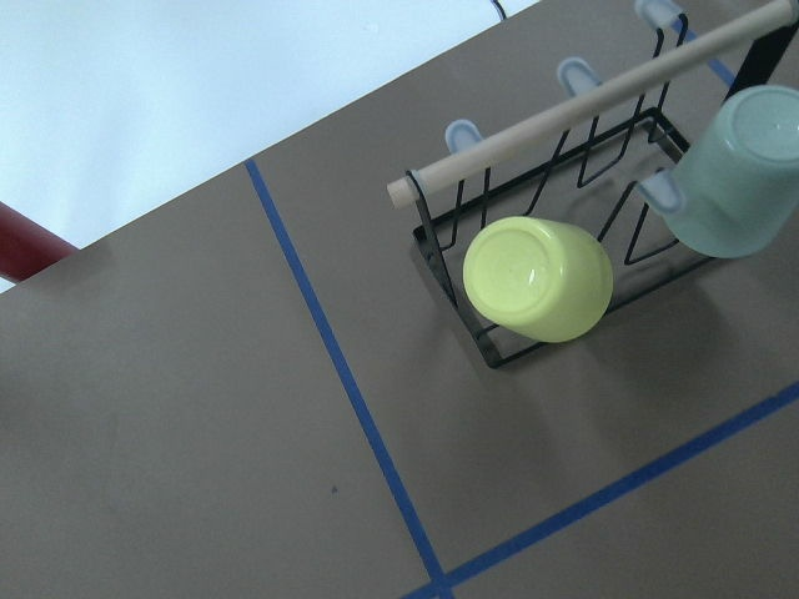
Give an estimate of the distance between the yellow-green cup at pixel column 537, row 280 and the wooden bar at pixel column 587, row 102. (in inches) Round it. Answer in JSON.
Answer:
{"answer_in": 4}
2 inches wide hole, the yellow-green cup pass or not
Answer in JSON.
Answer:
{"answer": false}
